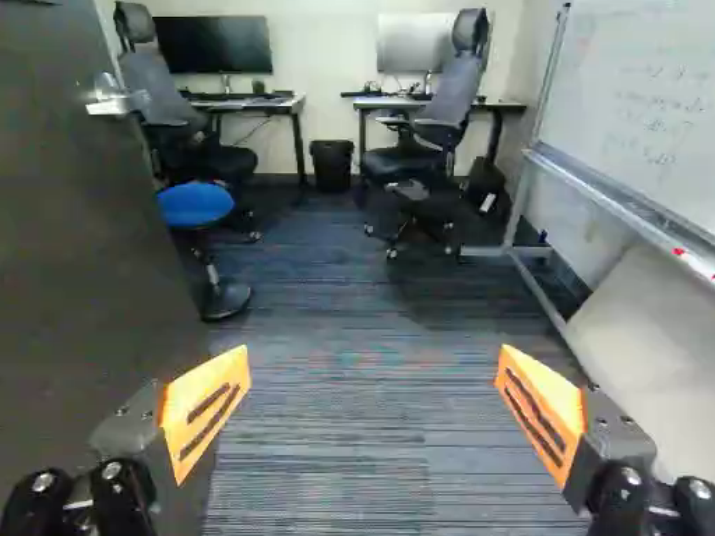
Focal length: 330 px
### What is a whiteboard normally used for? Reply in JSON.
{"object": "whiteboard", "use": "writing and drawing with erasable markers"}

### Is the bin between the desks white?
No, it's black.

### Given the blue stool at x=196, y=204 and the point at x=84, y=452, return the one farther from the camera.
The blue stool at x=196, y=204.

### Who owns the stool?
I can't tell from the photo who owns it.

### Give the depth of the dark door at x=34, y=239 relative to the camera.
Around 45.3 centimeters.

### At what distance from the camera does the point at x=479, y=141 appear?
Around 294.4 centimeters.

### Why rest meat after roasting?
Resting lets the juices redistribute so the meat stays moist when cut.

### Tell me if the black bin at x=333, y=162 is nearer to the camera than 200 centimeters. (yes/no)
No.

